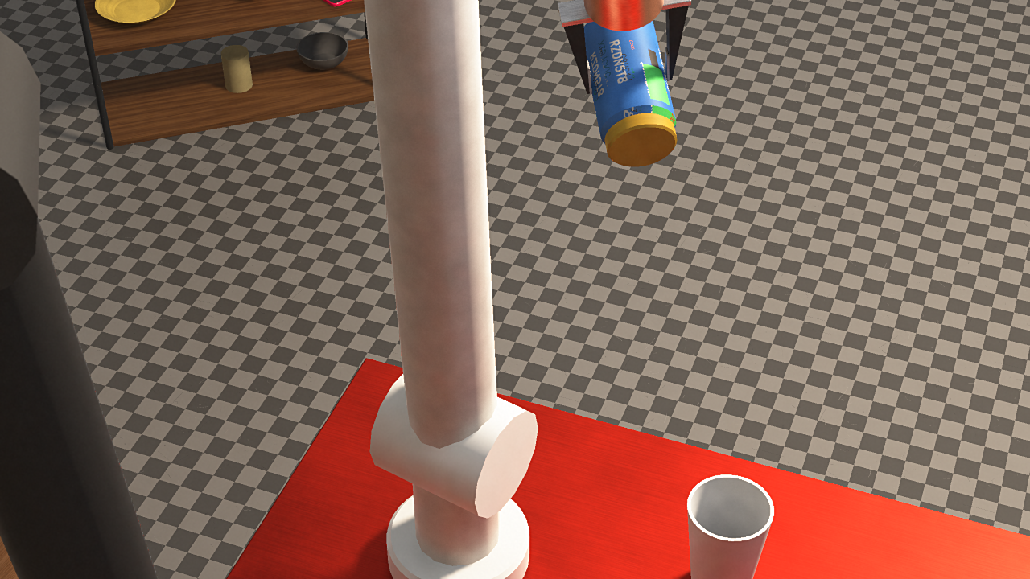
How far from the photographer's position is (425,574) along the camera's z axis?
1.439 m

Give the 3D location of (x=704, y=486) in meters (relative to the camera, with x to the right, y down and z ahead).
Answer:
(0.165, 0.172, 1.427)

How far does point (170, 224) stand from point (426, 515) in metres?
1.650

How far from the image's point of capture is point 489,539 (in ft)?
4.740

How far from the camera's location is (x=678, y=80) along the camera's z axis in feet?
10.764

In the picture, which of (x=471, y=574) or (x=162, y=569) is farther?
(x=162, y=569)

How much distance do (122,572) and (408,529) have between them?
23.80 inches

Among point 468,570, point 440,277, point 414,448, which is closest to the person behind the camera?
point 440,277

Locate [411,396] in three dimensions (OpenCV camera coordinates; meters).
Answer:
(-0.084, 0.086, 1.322)

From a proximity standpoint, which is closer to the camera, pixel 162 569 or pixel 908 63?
pixel 162 569

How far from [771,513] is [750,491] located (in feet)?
0.120

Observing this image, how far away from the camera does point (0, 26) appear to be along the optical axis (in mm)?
3426

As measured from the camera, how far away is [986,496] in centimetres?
246.5

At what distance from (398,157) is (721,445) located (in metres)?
1.500

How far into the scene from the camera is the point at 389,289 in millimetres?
2814

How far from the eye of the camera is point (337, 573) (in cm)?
148.4

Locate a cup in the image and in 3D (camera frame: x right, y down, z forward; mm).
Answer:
(727, 518), at (190, 204, 1458)

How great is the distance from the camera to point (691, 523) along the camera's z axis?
1.400 meters
